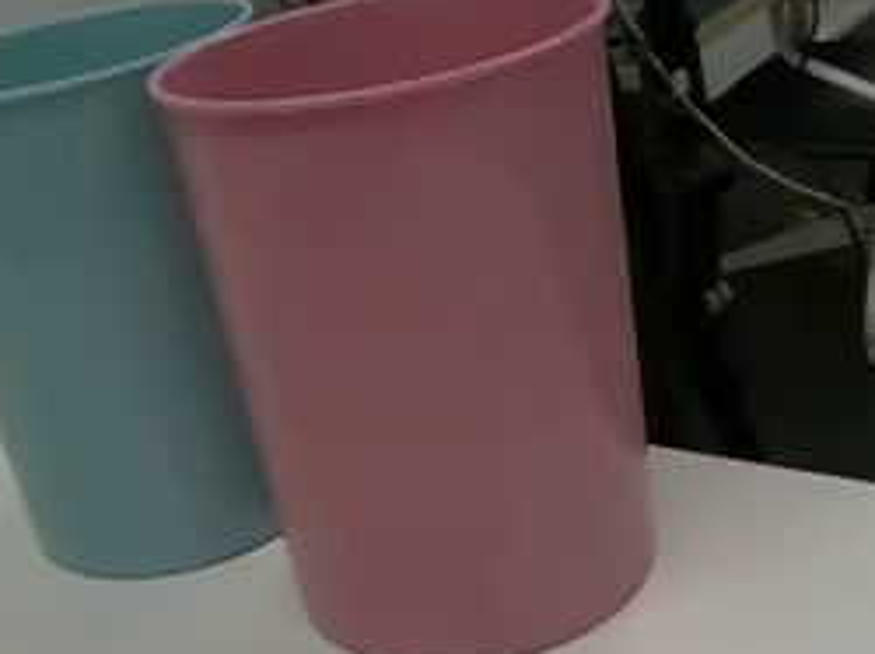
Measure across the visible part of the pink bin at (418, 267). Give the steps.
Physical span ~ 14.0 cm
Edges: (236, 361), (626, 296)
Span in pixels = sqrt((626 - 236)**2 + (361 - 296)**2) = 395 px
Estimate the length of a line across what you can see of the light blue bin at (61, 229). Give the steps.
Physical span ~ 26.4 cm
Edges: (57, 23), (153, 571)
Span in pixels = sqrt((153 - 57)**2 + (571 - 23)**2) = 556 px
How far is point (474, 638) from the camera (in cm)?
50.4
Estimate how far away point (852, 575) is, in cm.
51.9
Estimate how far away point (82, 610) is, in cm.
59.0
